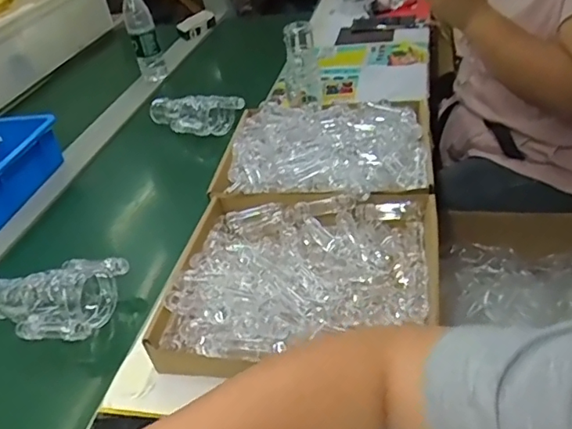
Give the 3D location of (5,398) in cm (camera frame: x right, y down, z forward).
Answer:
(-36.1, 23.7, 68.7)

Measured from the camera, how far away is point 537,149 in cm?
90.4

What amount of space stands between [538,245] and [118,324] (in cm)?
64.8

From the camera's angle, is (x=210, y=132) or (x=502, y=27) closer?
(x=502, y=27)

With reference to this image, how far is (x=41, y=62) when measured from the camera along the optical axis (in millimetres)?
1494

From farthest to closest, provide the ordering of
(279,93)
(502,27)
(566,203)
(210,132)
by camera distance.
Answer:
(279,93) → (210,132) → (566,203) → (502,27)

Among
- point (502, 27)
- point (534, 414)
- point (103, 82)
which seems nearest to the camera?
point (534, 414)

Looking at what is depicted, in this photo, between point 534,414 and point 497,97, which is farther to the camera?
point 497,97

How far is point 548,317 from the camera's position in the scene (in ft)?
2.647

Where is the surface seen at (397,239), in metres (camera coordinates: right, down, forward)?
(0.141, 0.032, 0.674)

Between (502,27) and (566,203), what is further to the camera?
(566,203)

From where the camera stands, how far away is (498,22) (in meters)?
0.824

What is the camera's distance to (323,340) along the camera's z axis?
372mm

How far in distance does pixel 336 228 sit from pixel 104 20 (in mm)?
1447

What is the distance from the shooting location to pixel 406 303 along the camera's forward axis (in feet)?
1.826

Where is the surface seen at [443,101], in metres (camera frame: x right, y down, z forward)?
(0.383, -0.275, 1.289)

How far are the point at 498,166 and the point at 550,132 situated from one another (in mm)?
100

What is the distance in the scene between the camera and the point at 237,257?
64.9cm

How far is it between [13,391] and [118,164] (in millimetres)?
555

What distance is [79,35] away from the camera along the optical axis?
1.664 meters

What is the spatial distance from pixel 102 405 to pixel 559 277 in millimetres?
674

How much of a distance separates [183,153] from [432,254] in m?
0.650

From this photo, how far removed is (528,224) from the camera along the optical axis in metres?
0.828
